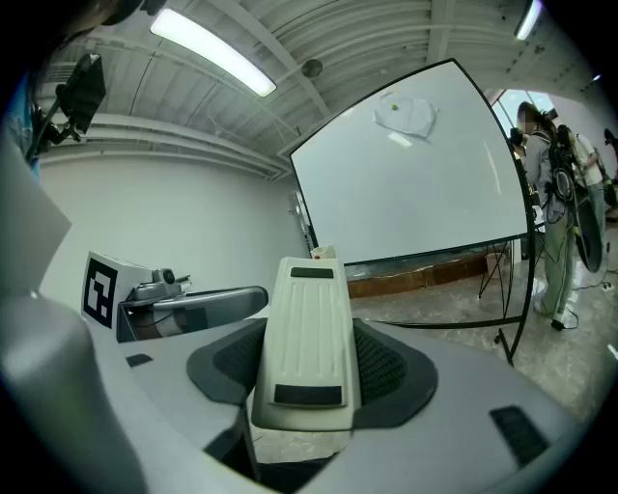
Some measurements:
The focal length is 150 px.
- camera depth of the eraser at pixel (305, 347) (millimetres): 73
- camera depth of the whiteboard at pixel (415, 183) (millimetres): 563
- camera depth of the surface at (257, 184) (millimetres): 2508
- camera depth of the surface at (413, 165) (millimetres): 544
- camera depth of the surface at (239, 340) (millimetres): 60
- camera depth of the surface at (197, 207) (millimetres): 1581
